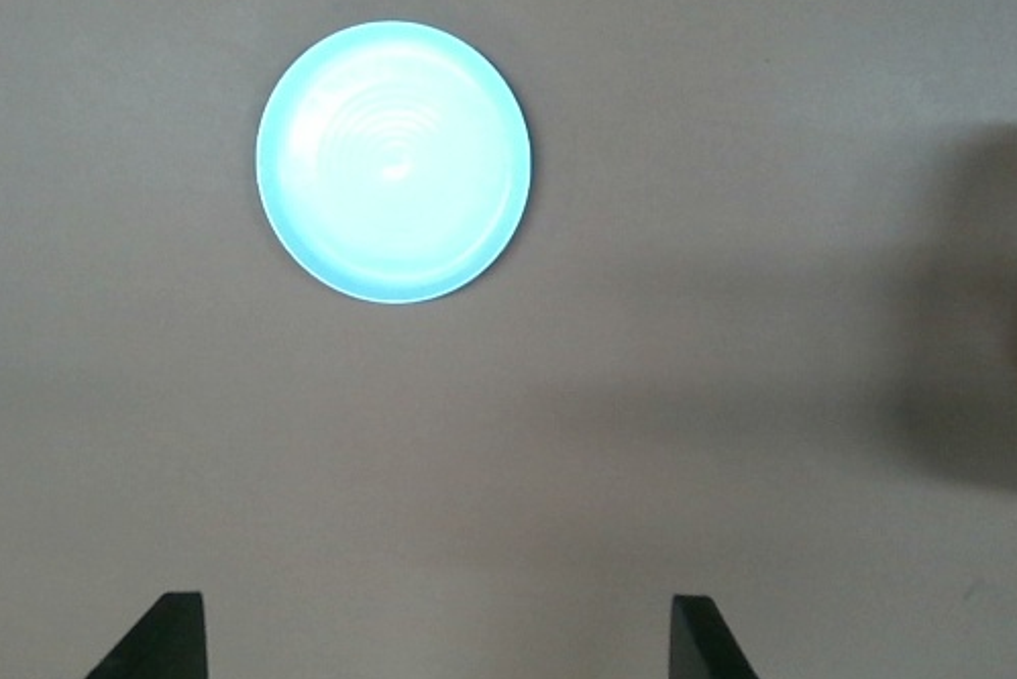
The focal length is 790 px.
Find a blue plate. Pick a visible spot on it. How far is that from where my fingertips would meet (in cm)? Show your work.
Where the fingertips would meet: at (437, 640), depth ≈ 16.4 cm
Blue plate: at (396, 160), depth ≈ 54.6 cm
Forward = object depth − fingertip depth = 54.6 − 16.4 = 38.2 cm
Right of the fingertips ≈ -5.2 cm
Down from the fingertips ≈ -18.7 cm
Straight-line distance = √(forward² + right² + down²) = √(38.2² + (-5.2)² + (-18.7)²) = 42.8 cm
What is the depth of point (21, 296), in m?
0.59
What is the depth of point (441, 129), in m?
0.54
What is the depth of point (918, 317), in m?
0.56
